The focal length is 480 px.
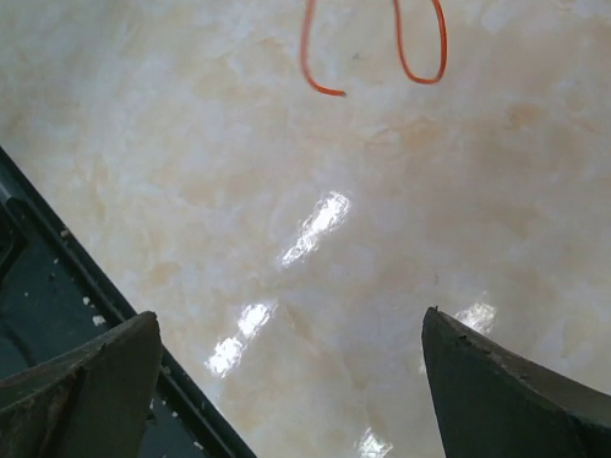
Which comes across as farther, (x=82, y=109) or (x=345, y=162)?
(x=82, y=109)

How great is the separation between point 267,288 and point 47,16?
328 mm

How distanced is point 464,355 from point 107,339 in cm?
8.5

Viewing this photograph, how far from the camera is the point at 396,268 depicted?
9.05 inches

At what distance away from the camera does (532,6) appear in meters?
0.234

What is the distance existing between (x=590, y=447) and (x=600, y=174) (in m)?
0.171

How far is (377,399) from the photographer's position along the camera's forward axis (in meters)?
0.218

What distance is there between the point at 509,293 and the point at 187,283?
0.571 ft

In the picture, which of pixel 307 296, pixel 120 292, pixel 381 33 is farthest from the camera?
pixel 120 292

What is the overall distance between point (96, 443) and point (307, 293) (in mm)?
156

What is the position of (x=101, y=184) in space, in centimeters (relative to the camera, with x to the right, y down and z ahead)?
(-14.1, -3.1, 33.2)

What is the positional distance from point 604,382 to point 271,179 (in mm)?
186

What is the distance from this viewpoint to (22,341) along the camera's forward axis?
12.63 inches

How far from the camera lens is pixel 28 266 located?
339 millimetres

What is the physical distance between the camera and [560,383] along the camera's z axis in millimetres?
89

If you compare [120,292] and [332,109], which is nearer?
[332,109]

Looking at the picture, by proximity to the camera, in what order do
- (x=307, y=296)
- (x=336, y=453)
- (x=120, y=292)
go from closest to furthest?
(x=336, y=453), (x=307, y=296), (x=120, y=292)

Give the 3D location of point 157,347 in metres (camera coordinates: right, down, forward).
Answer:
(-0.044, 0.035, 0.142)

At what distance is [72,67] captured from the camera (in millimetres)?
378

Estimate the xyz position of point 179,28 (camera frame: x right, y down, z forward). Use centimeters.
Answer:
(-8.7, -13.7, 33.7)

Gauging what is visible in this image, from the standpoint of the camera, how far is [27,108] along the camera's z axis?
392 mm

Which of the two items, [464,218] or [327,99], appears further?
[327,99]

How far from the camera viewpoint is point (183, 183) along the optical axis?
0.987ft
